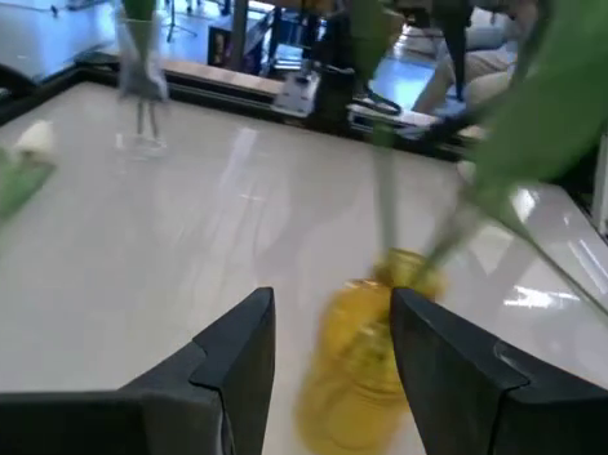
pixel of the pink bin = Not found.
